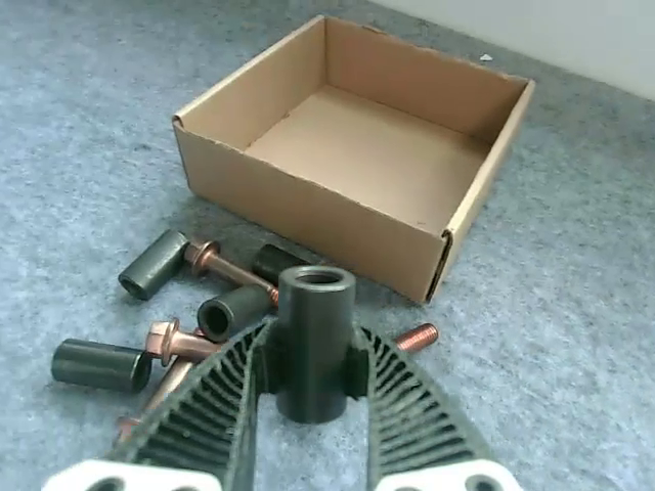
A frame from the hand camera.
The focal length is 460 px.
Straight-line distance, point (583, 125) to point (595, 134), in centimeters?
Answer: 1.2 centimeters
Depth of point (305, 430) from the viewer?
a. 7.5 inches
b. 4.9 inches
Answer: a.
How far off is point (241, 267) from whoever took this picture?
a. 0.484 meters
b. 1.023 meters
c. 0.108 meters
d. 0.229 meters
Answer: d.
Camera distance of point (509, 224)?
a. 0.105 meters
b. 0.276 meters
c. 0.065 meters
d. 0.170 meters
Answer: b.
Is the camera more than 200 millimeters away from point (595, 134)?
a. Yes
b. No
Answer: a.
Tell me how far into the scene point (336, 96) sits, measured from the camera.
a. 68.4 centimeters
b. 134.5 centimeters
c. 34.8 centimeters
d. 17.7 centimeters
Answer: c.
